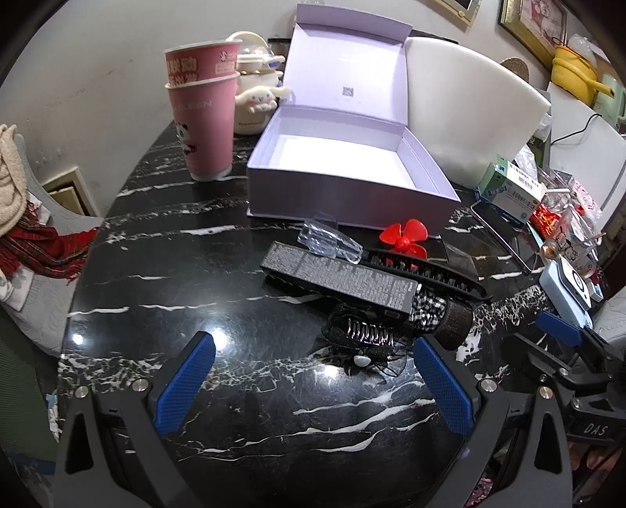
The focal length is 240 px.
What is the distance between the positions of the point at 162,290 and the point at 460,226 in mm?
360

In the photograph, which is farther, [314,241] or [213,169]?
[213,169]

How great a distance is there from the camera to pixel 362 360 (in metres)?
0.145

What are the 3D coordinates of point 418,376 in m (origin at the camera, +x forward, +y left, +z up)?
(0.159, -0.082, -0.087)

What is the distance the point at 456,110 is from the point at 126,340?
1.703ft

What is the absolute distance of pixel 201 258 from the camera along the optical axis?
0.203 metres

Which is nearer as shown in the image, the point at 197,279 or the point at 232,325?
the point at 232,325

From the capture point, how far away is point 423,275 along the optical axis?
0.178 metres

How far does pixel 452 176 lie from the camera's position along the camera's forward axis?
35.6cm

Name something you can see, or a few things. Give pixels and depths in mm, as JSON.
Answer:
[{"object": "white plush kettle", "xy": [258, 102], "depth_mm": 302}, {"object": "black marble table", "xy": [196, 289], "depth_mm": 183}, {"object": "red fan", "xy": [405, 238], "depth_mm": 209}, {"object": "long black box", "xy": [340, 279], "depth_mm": 166}, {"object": "checkered roll", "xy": [439, 313], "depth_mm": 157}, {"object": "black hair clip", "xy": [362, 336], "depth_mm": 151}]

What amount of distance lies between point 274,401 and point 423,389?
112 mm

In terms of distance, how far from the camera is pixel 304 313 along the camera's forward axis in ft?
0.601

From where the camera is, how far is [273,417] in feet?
0.436

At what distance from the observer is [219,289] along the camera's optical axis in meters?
0.187

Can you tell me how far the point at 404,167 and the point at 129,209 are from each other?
16.23 inches

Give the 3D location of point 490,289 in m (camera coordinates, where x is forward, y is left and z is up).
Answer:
(0.221, -0.207, -0.029)

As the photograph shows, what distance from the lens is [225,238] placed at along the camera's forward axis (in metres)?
0.221

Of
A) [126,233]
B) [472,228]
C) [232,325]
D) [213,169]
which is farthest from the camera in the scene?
[472,228]
